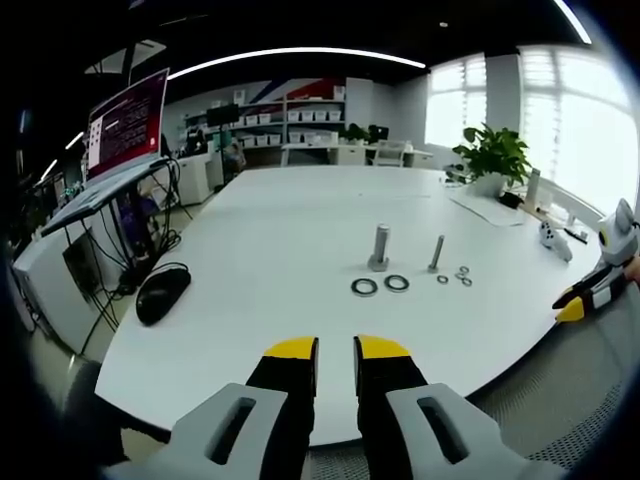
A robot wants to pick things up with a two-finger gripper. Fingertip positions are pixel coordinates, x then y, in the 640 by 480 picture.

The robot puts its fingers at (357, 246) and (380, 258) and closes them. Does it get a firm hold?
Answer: No

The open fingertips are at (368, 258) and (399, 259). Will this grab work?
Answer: No

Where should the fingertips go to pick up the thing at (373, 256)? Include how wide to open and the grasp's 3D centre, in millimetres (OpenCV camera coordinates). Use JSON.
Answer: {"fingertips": [[370, 240], [391, 250]], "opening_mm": 40, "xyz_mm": [71, 3, 305]}

